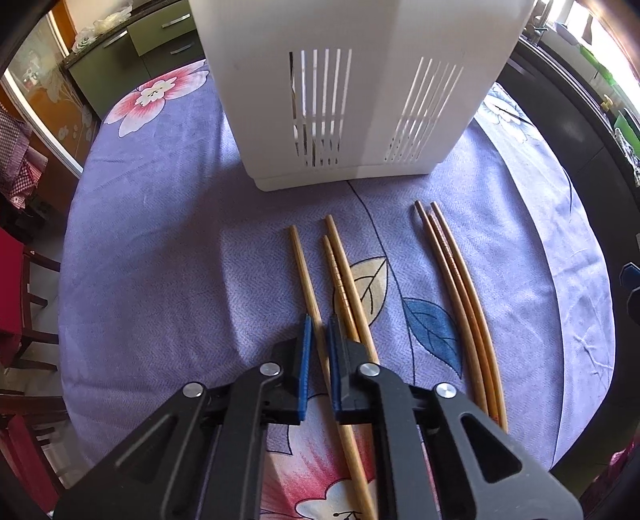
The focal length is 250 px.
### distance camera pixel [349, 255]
approximately 0.143 m

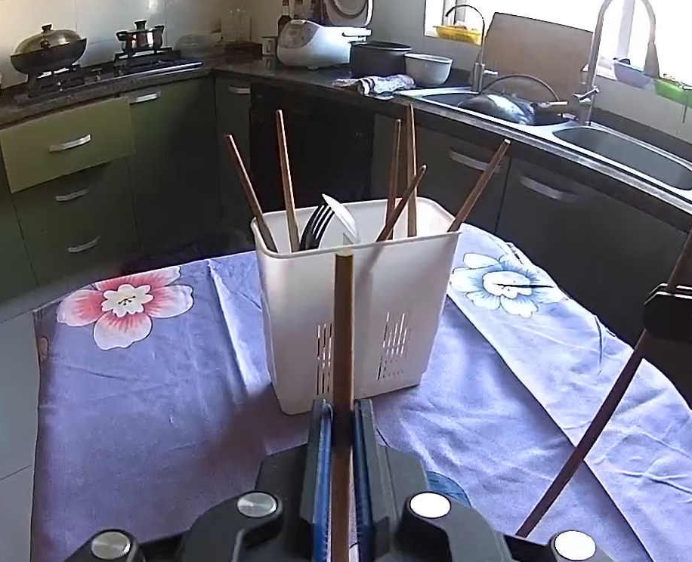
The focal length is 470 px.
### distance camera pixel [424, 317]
approximately 0.362 m

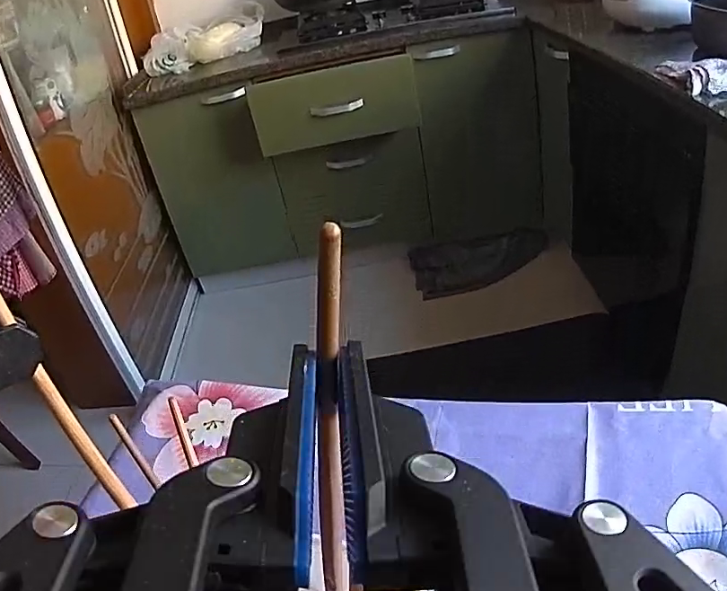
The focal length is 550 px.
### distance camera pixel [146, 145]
approximately 1.629 m

